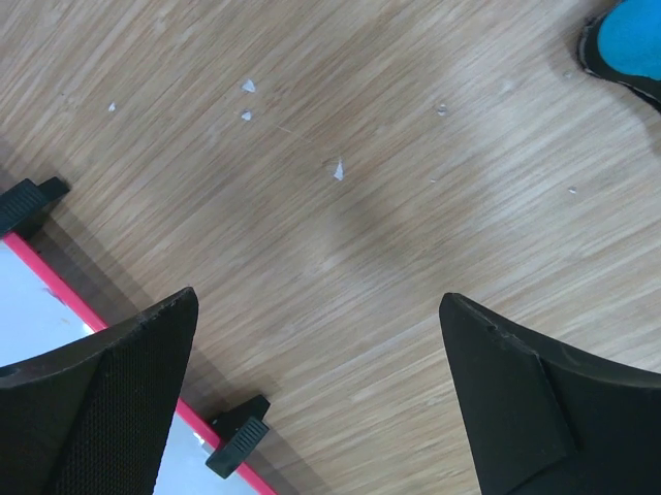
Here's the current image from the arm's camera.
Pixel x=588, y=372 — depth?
2.9 in.
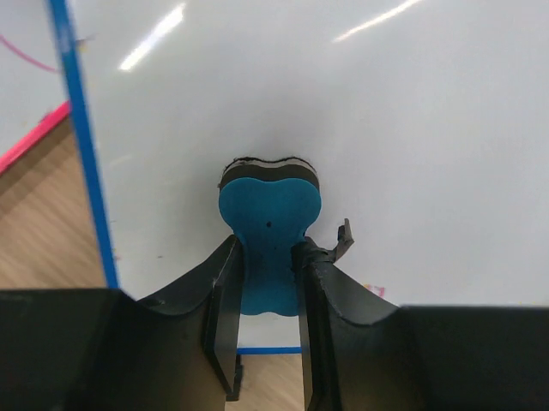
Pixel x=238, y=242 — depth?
5.2 in.
